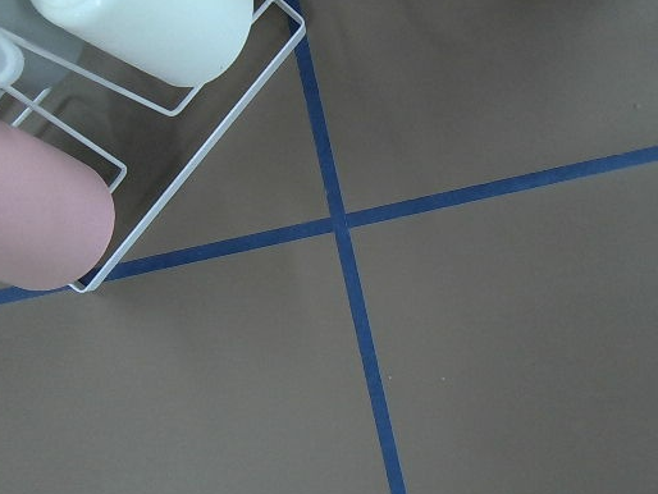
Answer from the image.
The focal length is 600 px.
From the viewpoint of this photo, the point at (147, 467) is 398 mm away.
From the lens, the point at (95, 145) is about 361 mm away.
In the comparison between the point at (423, 434) and the point at (104, 37), the closer to the camera is the point at (104, 37).
The range from the camera to the point at (42, 146) is 304 mm.
The range from the camera to the point at (238, 210) is 395 mm.
The camera depth at the point at (190, 439) is 397 mm.
